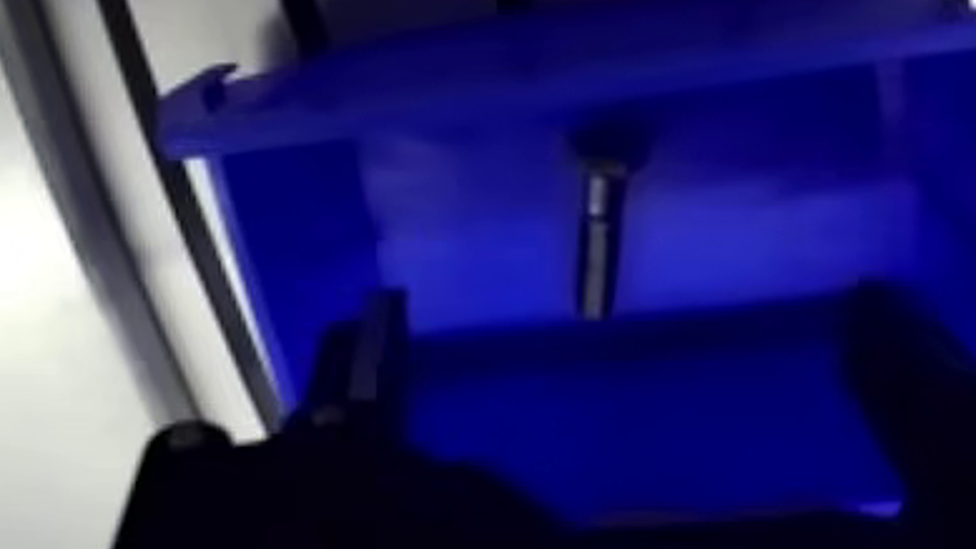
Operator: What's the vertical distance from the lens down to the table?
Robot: 21.2 cm
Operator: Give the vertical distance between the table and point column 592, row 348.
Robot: 0.0 cm
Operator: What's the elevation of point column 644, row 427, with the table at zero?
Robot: 3.1 cm
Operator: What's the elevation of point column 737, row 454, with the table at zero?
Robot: 4.4 cm
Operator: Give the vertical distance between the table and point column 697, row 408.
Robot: 2.6 cm
